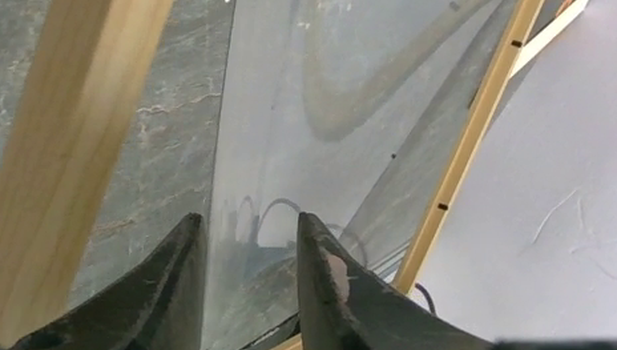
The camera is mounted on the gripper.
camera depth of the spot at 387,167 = 19 inches
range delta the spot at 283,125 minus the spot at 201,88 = 3 inches
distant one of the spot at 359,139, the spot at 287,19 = the spot at 359,139
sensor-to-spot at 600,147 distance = 32 inches
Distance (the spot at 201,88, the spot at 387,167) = 11 inches
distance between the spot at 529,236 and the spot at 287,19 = 29 inches
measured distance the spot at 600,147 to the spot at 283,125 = 26 inches
